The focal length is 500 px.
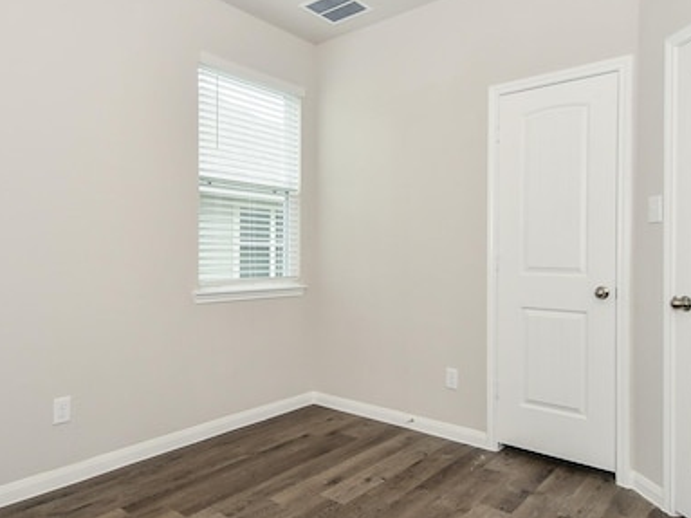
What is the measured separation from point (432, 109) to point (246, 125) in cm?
129

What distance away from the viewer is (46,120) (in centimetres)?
249

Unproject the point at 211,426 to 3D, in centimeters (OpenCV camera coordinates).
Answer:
(-85, 107, 327)

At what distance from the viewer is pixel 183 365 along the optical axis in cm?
312

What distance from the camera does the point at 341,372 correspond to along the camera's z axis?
12.6 feet

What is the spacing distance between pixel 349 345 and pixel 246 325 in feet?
2.60

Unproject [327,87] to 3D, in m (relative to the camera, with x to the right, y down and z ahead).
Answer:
(-0.14, -1.35, 3.90)

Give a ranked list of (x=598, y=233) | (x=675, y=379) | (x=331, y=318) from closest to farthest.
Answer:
(x=675, y=379) < (x=598, y=233) < (x=331, y=318)

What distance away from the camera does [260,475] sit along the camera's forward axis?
272cm

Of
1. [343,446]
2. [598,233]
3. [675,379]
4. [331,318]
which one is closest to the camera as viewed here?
[675,379]

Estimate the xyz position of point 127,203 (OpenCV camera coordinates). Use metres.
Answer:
(-1.22, -0.32, 2.82)

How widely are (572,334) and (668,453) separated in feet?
2.31

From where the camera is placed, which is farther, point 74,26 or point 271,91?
point 271,91

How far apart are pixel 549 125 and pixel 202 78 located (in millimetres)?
2165

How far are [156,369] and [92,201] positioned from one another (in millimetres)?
1027

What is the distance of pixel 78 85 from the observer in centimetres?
261

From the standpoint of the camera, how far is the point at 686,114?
2194 millimetres

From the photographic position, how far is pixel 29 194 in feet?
8.03

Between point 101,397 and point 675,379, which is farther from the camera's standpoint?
point 101,397

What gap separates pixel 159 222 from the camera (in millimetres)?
2977

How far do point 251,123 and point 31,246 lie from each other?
1.63m

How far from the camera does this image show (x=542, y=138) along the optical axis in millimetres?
2817

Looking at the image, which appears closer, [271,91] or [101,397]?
[101,397]
